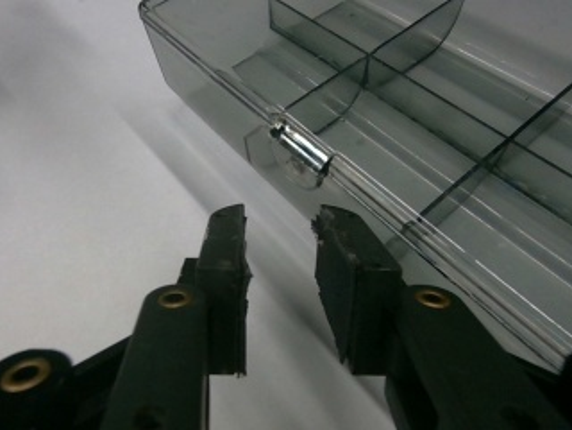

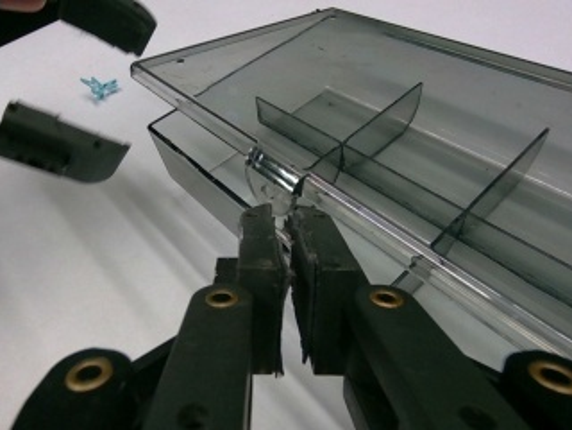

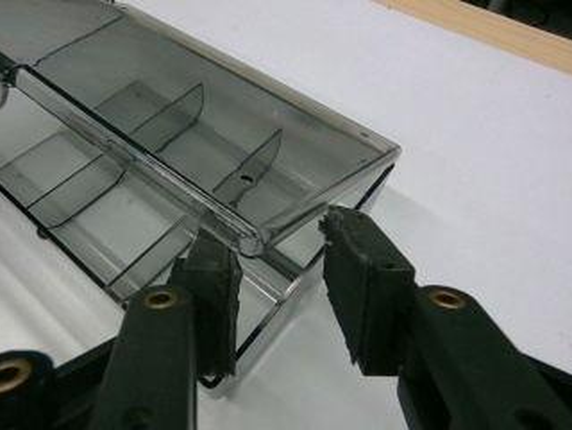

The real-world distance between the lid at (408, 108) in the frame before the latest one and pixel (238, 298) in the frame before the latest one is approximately 168 mm.
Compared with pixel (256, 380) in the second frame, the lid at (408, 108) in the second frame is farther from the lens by 64 mm.
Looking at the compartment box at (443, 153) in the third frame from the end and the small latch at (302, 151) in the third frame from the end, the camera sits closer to the small latch.
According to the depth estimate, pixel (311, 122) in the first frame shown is 161 mm from the camera.
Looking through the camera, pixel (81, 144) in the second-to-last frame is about 128 mm away.
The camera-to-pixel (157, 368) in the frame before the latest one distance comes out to 62 mm.
